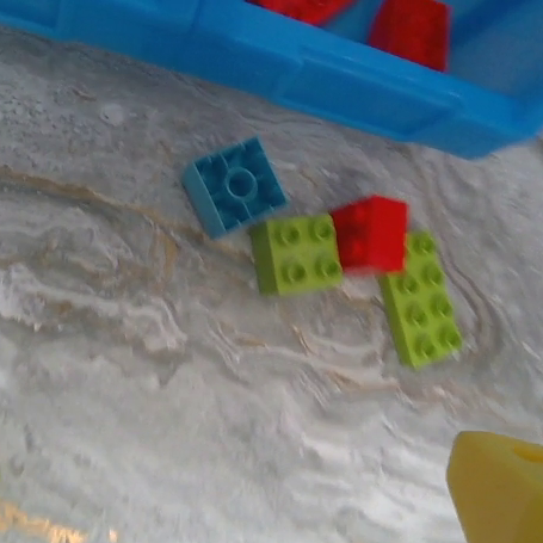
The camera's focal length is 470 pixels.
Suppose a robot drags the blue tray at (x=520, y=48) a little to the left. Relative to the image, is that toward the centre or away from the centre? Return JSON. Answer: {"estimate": "toward the centre"}
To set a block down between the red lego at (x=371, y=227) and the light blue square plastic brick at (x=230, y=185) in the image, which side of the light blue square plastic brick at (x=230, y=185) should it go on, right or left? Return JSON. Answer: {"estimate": "right"}
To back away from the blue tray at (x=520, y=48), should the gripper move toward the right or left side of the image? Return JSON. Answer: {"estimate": "left"}
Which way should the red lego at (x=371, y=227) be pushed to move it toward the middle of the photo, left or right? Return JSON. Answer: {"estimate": "left"}
